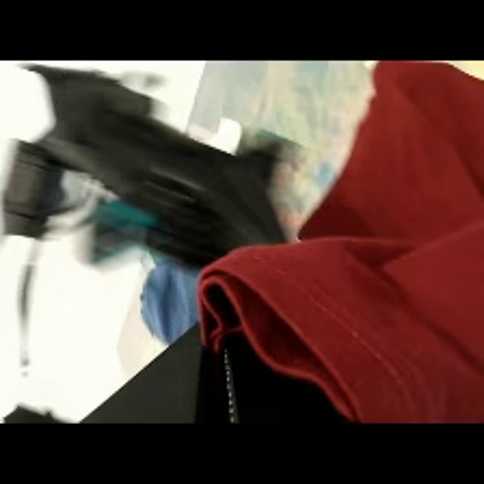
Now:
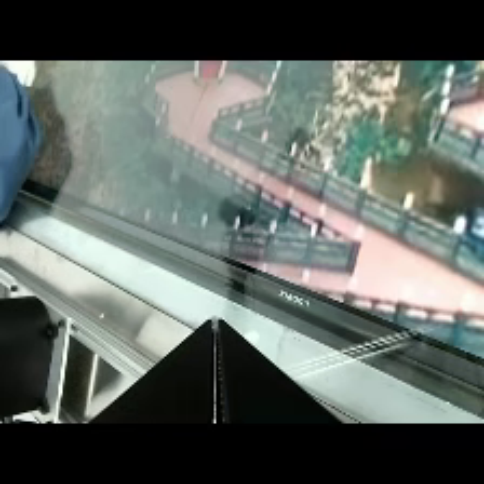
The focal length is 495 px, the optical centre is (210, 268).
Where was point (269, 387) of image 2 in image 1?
on the gripper
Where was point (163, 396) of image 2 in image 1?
on the gripper
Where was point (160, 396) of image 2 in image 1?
on the gripper
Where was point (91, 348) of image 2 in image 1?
out of view
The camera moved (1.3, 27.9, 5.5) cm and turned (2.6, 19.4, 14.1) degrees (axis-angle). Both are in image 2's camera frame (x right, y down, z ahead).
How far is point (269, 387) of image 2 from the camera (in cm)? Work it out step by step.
Same point in image 1: it moves with the camera, so can't triangulate
Depth by eye ≈ 13.9 cm
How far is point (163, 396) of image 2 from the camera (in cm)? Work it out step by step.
Same point in image 1: it moves with the camera, so can't triangulate
Depth by eye ≈ 13.3 cm
